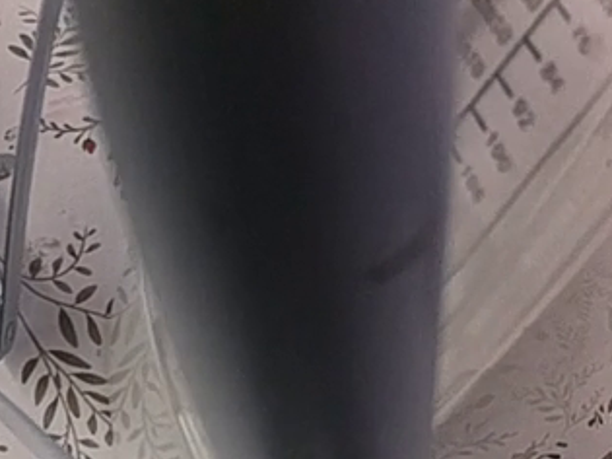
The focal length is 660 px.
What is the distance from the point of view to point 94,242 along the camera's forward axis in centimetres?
21.0

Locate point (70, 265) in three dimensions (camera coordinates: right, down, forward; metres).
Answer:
(-0.075, 0.011, 0.203)

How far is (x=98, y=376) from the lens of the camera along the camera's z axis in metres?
0.19

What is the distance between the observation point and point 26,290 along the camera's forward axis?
0.639 ft

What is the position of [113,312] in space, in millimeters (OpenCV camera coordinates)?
(-60, 25, 199)

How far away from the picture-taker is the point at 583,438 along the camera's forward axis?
21.3 centimetres

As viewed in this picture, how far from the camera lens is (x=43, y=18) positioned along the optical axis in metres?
0.26

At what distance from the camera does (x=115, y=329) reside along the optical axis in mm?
195

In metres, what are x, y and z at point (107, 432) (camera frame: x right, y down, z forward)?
(-0.057, 0.057, 0.178)

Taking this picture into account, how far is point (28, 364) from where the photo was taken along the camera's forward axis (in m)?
0.18

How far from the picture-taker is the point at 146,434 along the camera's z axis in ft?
0.59

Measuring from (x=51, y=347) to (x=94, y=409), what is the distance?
23 mm

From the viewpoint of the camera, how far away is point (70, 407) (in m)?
0.18
